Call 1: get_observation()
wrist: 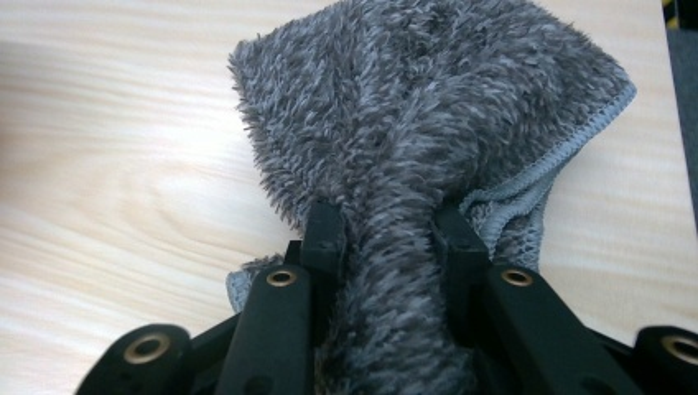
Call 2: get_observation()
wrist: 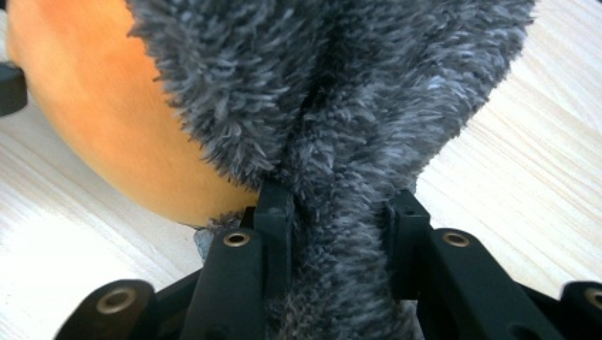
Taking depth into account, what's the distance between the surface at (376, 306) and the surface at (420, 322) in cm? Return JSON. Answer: {"answer_cm": 1.1}
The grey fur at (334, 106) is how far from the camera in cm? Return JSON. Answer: {"answer_cm": 7.8}
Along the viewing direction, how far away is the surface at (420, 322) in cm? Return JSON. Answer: {"answer_cm": 7.4}
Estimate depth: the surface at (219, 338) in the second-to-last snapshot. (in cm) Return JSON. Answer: {"answer_cm": 6.7}
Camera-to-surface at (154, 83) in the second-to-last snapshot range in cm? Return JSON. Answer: {"answer_cm": 18.1}
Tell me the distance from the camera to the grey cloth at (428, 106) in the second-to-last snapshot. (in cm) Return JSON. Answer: {"answer_cm": 9.0}
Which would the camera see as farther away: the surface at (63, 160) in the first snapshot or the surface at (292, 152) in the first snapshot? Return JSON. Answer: {"answer": "surface at (63, 160) in the first snapshot"}
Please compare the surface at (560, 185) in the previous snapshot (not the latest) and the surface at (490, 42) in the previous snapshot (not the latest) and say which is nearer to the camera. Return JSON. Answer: {"answer": "surface at (490, 42) in the previous snapshot (not the latest)"}
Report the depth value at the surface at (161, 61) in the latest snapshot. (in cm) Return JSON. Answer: {"answer_cm": 6.6}
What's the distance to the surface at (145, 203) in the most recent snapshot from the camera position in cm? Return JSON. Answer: {"answer_cm": 10.3}
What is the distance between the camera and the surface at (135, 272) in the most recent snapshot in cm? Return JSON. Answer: {"answer_cm": 16.4}
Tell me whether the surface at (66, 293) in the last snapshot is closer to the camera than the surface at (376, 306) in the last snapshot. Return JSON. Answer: {"answer": false}
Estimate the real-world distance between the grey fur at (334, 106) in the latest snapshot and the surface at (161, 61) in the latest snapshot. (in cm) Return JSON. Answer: {"answer_cm": 4.1}
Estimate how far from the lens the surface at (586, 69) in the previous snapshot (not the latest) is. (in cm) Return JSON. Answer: {"answer_cm": 9.7}
